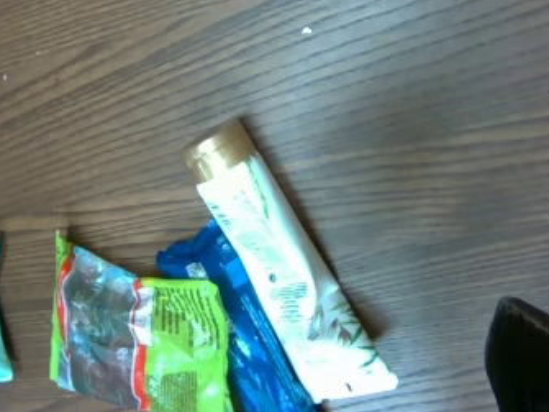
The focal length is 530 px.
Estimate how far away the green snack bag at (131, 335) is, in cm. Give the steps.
Real span ≈ 14.0 cm
Edges: (52, 311), (226, 365)
Span in pixels = √((226 − 52)² + (365 − 311)²) = 182 px
Depth = focal length × real span ÷ span in pixels = 530 × 14.0 ÷ 182 = 40.8 cm
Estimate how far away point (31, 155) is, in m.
0.437
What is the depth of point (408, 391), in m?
0.379
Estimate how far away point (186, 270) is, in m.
0.379
